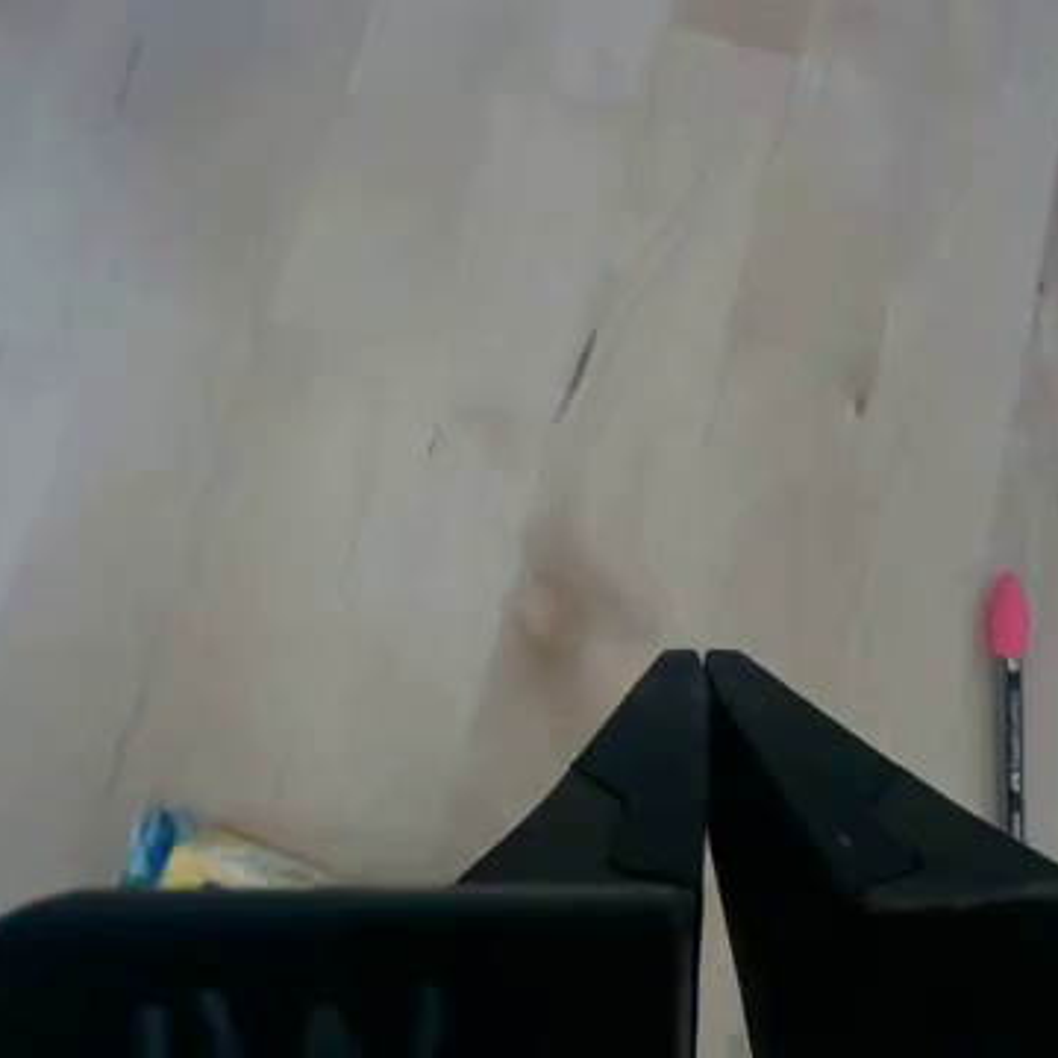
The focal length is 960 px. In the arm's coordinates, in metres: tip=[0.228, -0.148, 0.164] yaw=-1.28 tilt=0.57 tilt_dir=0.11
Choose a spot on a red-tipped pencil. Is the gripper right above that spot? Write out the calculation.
Red-tipped pencil: pixel (1003, 598)
Spot straight below the gripper: (572, 727)
Error right in the picture ≈ 0.131 m
Error up in the picture ≈ 0.039 m
Picture right, in the arm's axes = (cos(yaw), sin(yaw)) = (cos(-1.28), sin(-1.28)) = (0.287, -0.958)
Picture up, in the arm's axes = (-sin(yaw), cos(yaw)) = (0.958, 0.287)
Move = error right × picture right + error up × picture up = 0.131 × (0.287, -0.958) + 0.039 × (0.958, 0.287) = (0.075, -0.114) m
New position = tip + move = (0.228, -0.148) + (0.075, -0.114) = (0.303, -0.262) m
Length of the move = √(0.075² + (-0.114)²) = 0.136 m
Lined up (within 0.02 m)? 0.136 ≥ 0.02, so no
